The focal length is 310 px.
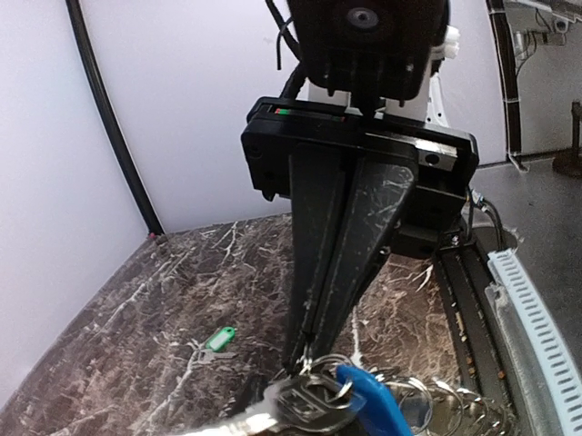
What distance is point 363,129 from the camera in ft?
0.38

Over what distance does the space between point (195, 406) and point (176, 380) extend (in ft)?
0.19

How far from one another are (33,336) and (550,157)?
4.105 ft

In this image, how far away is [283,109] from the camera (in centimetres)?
12.7

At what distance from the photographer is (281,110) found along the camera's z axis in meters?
0.13

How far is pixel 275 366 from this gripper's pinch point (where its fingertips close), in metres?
0.28

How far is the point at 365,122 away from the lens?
11.7cm

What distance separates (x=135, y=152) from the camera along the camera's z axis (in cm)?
82.9

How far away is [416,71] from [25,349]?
0.74m

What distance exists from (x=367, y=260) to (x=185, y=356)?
15.12 inches

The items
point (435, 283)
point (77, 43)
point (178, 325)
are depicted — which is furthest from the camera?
point (77, 43)

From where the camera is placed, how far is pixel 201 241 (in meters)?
0.72

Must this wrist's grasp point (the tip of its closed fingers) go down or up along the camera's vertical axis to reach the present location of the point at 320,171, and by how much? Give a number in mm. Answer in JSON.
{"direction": "up", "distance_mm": 71}

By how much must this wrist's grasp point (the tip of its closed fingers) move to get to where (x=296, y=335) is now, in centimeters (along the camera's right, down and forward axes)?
(0.2, -1.7, 0.3)

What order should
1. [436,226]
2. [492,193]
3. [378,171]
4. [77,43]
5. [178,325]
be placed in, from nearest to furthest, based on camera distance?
1. [378,171]
2. [436,226]
3. [178,325]
4. [492,193]
5. [77,43]

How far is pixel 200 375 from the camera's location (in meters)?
0.36

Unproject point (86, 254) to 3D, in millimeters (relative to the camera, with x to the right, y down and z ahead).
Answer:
(-487, 87, 665)

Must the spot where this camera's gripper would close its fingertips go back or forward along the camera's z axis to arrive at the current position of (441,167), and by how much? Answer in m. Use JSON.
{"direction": "forward", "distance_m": 0.026}

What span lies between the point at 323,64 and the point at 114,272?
2.730 ft

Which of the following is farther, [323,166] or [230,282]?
[230,282]

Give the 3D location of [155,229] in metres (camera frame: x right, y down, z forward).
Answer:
(-0.397, 0.030, 0.915)

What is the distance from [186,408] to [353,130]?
0.35 m

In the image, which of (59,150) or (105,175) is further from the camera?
(105,175)

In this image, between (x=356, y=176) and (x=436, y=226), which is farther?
(x=436, y=226)

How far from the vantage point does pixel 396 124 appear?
0.11 metres

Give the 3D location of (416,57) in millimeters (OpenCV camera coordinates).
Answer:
(32, -39, 64)

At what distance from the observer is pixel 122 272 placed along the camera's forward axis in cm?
69.8
